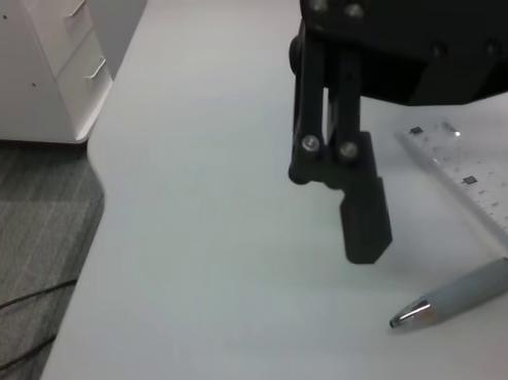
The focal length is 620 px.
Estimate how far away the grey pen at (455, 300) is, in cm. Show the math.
Actual span ≈ 1.2 cm
Edge pixels: (448, 284), (461, 312)
Span in pixels = sqrt((461 - 448)^2 + (312 - 284)^2) = 31 px
Distance from the camera = focal length * actual span / span in pixels = 620 * 1.2 / 31 = 24.0 cm
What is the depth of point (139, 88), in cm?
37.9
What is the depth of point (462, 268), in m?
0.263
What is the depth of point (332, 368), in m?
0.237
